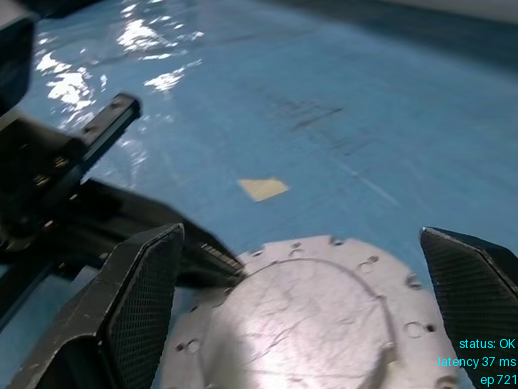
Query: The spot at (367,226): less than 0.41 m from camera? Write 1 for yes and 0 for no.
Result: 1
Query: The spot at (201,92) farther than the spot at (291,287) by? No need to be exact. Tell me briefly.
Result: Around 0.23 m, I think.
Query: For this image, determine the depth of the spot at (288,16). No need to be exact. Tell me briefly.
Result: It's roughly 0.52 m from the lens.
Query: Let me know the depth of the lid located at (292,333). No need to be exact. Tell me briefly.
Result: Close to 0.11 m.
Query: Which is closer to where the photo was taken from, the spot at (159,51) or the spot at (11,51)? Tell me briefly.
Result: the spot at (11,51)
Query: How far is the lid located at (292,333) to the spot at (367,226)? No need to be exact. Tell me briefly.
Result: 0.11 m
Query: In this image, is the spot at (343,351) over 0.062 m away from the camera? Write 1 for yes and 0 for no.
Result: 1
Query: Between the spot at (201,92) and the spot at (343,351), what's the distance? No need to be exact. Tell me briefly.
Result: Best guess: 0.31 m.
